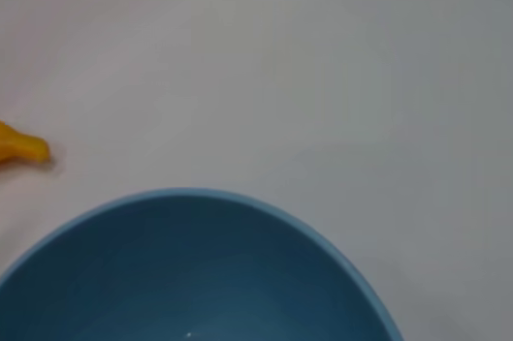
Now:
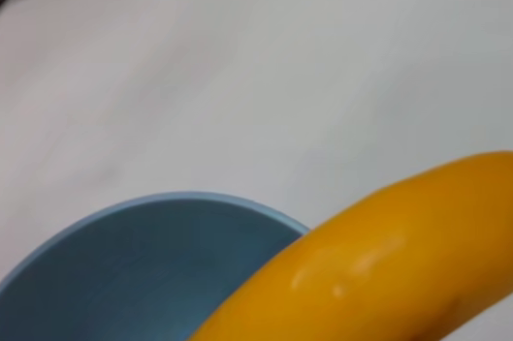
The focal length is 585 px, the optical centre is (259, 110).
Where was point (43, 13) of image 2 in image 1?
out of view
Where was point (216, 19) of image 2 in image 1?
[105, 20]
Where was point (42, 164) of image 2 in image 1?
out of view
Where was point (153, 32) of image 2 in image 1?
[39, 20]
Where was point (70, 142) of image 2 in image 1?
out of view
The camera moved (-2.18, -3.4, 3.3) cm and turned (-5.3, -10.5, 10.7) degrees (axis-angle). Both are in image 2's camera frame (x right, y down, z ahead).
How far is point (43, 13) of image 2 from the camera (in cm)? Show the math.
In image 1: out of view, so can't triangulate
Depth by eye: about 63.2 cm
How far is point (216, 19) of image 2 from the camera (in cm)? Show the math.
In image 1: (105, 20)
Lens distortion: small
With the camera's turn undone = (105, 20) rotated by (5.3, 10.5, -10.7) degrees = (195, -12)
Disparity in y = -12 - 19 = -31 px
Pixels from centre = -12 - 110 = -122 px
Depth = (focal length * move down - pixels from centre * move ahead) / disparity = (585 * (-3.4) - (-122) * 3.3) / (-31) = (-1989 - (-402.6)) / (-31) = -1586.4 / (-31) = 51.2 cm
